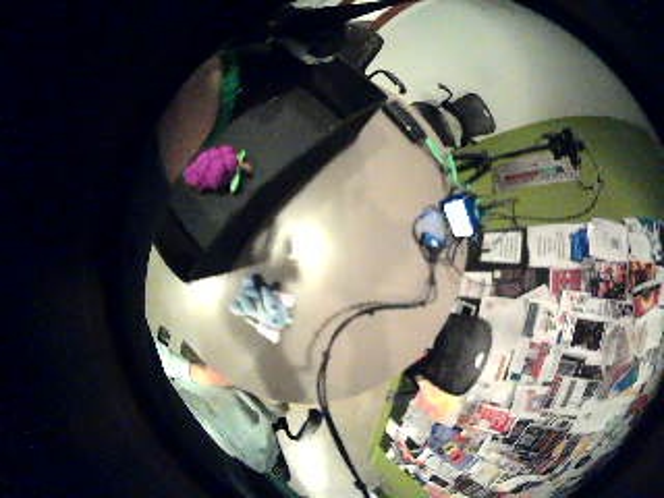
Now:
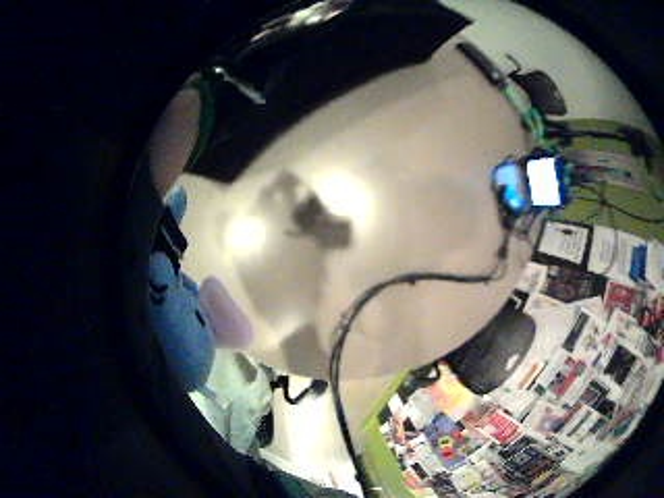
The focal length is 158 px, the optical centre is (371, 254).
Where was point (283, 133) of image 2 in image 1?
[260, 250]
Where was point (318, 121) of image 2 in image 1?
[279, 239]
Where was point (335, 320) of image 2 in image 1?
[312, 354]
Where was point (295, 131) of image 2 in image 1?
[267, 248]
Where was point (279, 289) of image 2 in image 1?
[275, 341]
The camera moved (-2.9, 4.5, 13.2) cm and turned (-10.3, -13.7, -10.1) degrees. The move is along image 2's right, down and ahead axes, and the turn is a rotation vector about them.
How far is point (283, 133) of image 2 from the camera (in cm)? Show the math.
Match in image 1: (260, 250)
Lens distortion: too large to triangulate
Depth ≈ 11.4 cm
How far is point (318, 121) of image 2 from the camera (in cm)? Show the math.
Match in image 1: (279, 239)
Lens distortion: too large to triangulate
Depth ≈ 12.2 cm
